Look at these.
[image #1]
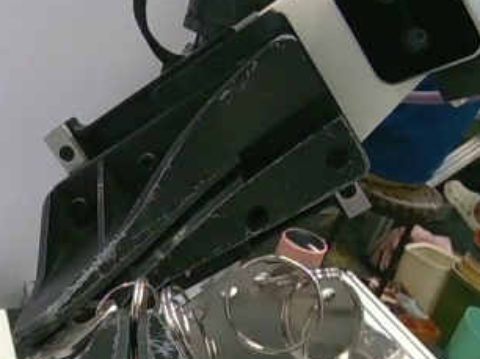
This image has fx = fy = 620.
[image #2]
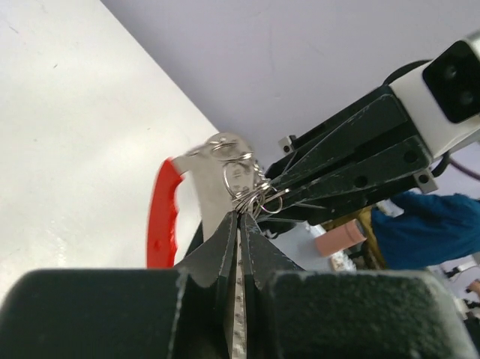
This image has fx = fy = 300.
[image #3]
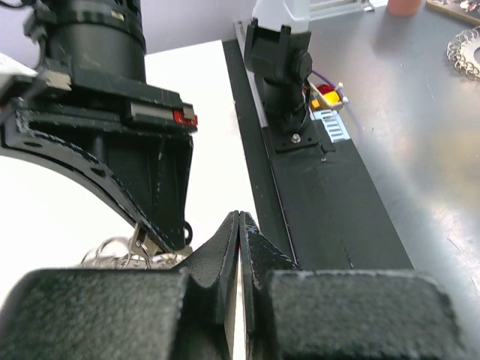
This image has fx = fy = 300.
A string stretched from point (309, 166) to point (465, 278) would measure 22.7 cm.
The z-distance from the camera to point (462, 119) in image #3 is 45.0 cm.
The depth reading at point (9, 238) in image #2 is 29.4 cm.
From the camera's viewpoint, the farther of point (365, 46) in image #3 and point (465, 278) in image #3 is point (365, 46) in image #3.
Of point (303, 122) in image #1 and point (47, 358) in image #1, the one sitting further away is point (303, 122) in image #1.
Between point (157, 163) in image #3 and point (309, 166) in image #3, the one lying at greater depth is point (309, 166) in image #3.
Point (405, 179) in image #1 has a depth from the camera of 205.7 cm.
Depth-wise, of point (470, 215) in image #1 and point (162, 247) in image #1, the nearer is point (162, 247) in image #1.
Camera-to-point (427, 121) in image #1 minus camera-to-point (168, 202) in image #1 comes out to 178.2 cm.
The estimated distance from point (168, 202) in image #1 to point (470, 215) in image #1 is 324.3 cm.
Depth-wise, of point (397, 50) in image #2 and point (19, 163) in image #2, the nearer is point (19, 163) in image #2.
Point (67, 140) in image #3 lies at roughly 14.8 cm from the camera.
